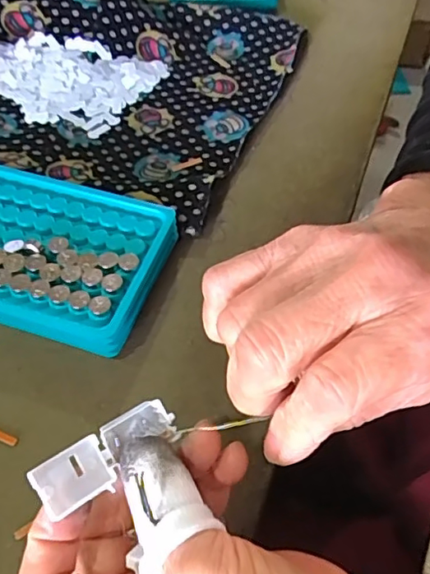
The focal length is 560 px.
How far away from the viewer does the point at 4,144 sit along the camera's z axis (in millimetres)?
398

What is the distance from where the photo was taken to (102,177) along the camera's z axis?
0.378 m

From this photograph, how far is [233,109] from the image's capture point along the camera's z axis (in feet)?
1.391

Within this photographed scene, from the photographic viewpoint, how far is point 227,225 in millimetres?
363

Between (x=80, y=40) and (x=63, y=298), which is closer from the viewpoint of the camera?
(x=63, y=298)

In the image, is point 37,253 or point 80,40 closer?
point 37,253

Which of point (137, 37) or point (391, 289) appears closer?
point (391, 289)

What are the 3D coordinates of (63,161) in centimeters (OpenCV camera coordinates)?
(-10.2, -8.4, 38.7)

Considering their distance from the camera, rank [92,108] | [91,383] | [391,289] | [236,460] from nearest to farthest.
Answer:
[391,289] → [236,460] → [91,383] → [92,108]

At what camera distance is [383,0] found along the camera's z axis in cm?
54.6

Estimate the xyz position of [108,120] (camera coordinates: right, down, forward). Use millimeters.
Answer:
(-76, -120, 416)

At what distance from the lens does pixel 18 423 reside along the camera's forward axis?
10.97 inches

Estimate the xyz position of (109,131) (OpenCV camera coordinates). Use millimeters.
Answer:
(-75, -110, 410)

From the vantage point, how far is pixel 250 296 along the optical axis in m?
0.193

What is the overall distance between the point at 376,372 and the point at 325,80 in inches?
14.11

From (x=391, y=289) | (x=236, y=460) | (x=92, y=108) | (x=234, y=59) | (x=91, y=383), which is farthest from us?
(x=234, y=59)

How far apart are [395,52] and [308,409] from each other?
42.6 cm

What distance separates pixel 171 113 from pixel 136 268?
162 mm

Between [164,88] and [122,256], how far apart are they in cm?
19.0

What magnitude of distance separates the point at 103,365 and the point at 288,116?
9.57 inches

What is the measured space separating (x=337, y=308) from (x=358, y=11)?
453 mm

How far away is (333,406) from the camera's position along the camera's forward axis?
0.166 metres

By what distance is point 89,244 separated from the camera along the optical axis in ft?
1.065
